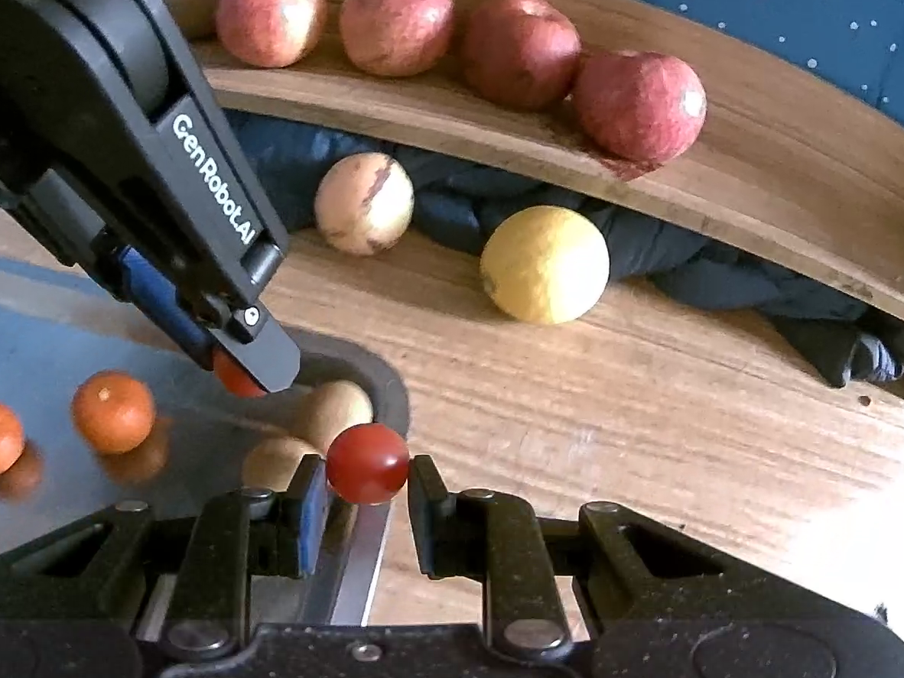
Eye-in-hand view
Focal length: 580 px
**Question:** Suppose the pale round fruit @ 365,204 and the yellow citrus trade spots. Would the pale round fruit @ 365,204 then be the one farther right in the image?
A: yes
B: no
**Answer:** A

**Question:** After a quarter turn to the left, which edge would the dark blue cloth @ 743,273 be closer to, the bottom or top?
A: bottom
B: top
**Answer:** B

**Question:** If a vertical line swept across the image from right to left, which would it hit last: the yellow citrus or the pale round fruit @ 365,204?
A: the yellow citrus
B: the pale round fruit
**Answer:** B

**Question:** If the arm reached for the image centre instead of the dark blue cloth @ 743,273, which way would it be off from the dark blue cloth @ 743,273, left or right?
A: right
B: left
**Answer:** B

